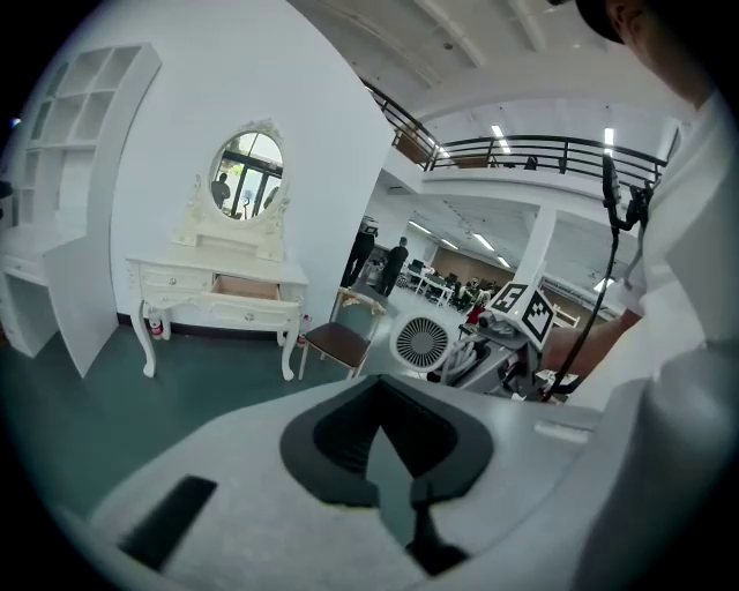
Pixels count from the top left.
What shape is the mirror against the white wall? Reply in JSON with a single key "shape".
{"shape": "oval"}

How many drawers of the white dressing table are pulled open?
one

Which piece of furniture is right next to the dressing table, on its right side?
a chair with a brown seat

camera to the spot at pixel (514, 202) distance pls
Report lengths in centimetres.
Maybe 207cm.

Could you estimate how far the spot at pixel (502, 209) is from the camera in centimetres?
Its depth is about 259cm.

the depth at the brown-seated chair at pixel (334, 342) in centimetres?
That's 113cm.

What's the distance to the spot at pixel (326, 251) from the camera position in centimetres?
The spot at pixel (326, 251) sits about 138cm away.

